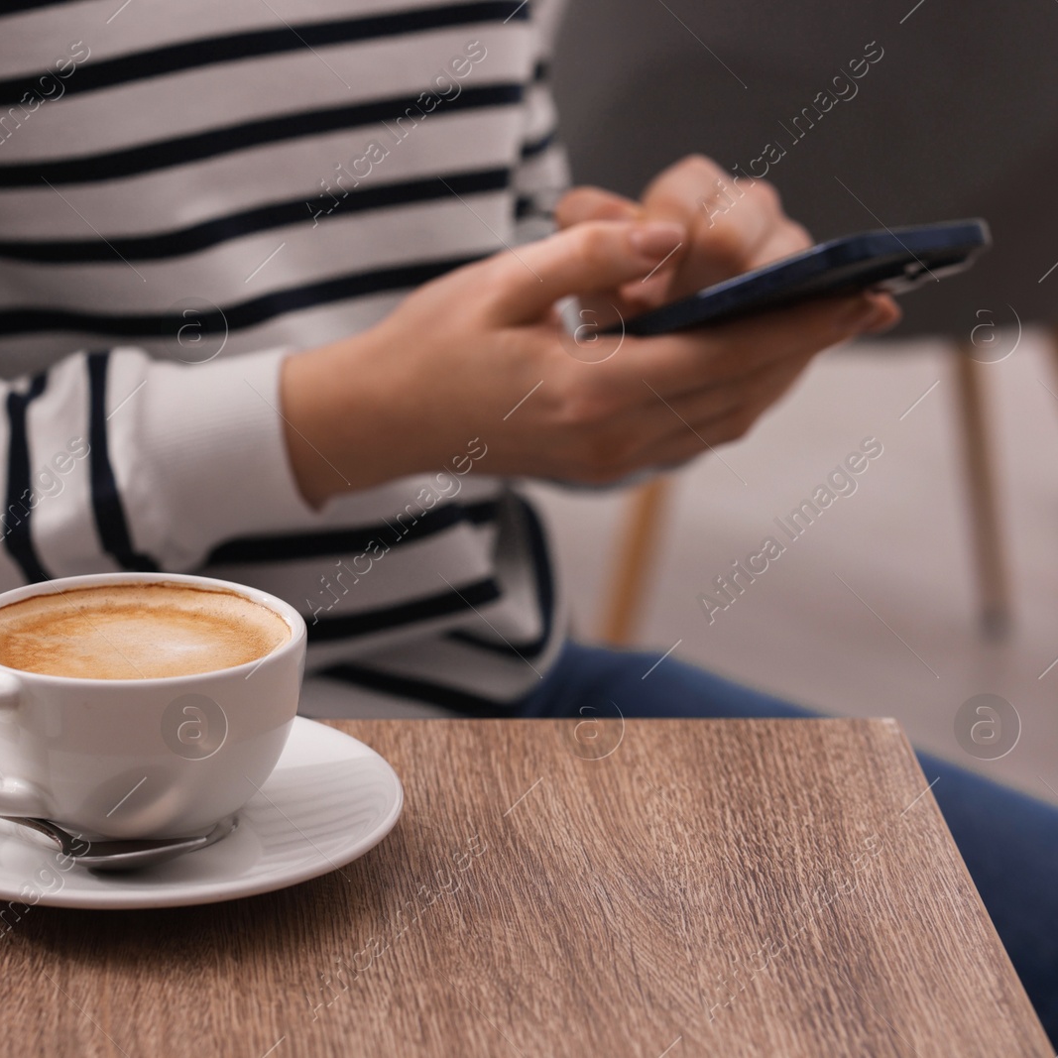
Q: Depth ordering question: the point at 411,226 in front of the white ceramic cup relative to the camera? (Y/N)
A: N.
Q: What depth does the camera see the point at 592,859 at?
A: 0.554 m.
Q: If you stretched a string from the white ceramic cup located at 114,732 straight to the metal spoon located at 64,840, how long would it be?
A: 0.050 m.
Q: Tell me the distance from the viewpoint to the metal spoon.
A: 0.545 m.
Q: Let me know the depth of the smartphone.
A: 0.662 m.
